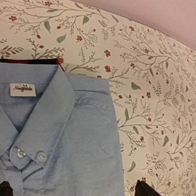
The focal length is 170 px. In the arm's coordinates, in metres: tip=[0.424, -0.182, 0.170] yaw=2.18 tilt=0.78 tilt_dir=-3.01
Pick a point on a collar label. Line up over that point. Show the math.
Collar label: pixel (23, 89)
Spot straight below the gripper: (37, 169)
Offset right in the picture ≈ -0.020 m
Offset up in the picture ≈ 0.097 m
Picture right, in the arm's axes = (cos(yaw), sin(yaw)) = (cos(2.18), sin(2.18)) = (-0.572, 0.820)
Picture up, in the arm's axes = (-sin(yaw), cos(yaw)) = (-0.820, -0.572)
Move = offset right × picture right + offset up × picture up = -0.020 × (-0.572, 0.820) + 0.097 × (-0.820, -0.572) = (-0.068, -0.072) m
New position = tip + move = (0.424, -0.182) + (-0.068, -0.072) = (0.356, -0.254) m
Length of the move = √((-0.068)² + (-0.072)²) = 0.099 m
Lined up to begin with (within 0.02 m)? 0.099 ≥ 0.02, so no
